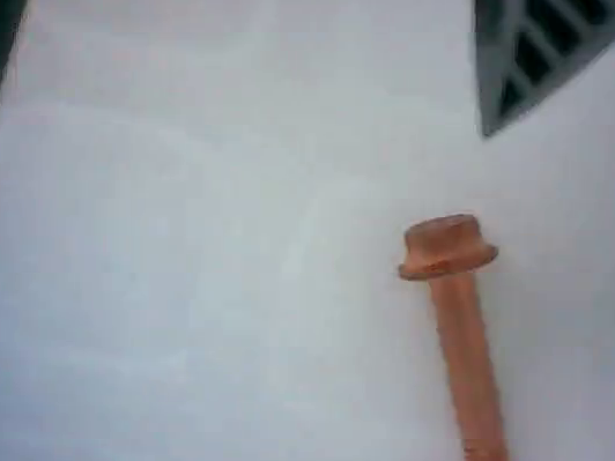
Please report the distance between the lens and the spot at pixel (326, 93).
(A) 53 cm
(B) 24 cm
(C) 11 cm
B
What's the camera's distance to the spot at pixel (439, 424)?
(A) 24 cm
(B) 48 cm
A
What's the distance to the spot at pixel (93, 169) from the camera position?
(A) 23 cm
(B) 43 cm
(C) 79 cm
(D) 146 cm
A
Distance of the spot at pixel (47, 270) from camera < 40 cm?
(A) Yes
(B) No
A
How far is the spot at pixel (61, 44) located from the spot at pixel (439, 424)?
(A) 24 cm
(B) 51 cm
A
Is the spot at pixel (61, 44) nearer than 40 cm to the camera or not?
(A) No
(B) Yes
B
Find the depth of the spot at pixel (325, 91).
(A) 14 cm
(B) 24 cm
B
